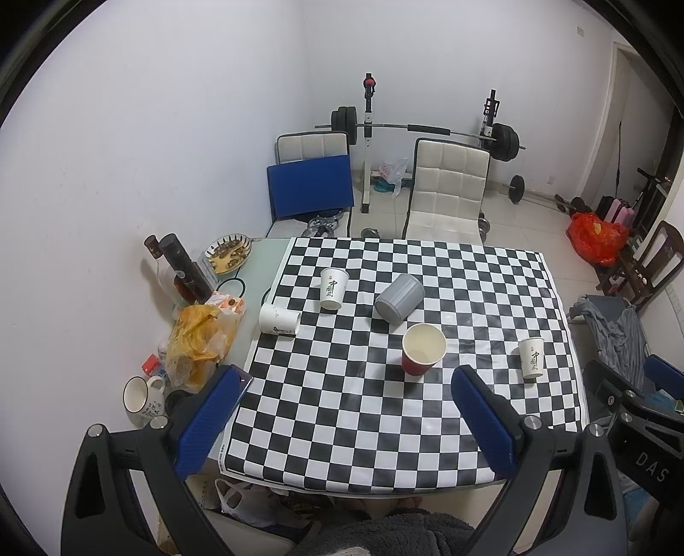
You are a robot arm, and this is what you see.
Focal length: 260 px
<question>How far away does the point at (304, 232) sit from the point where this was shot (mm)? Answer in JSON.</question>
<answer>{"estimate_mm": 1307}</answer>
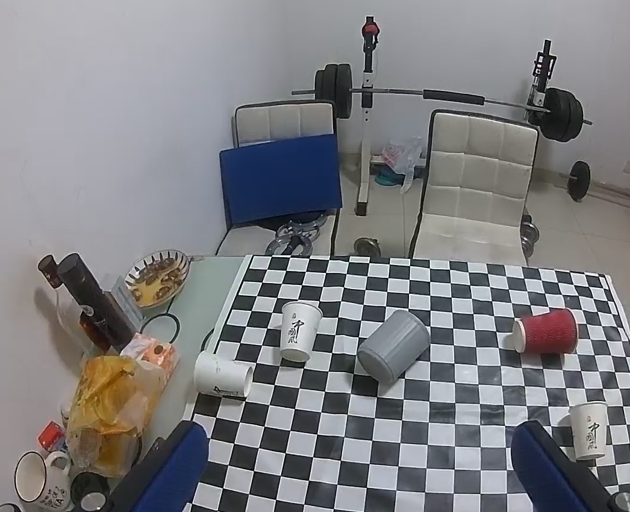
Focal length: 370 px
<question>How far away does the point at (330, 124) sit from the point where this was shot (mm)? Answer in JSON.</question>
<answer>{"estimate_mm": 1345}</answer>
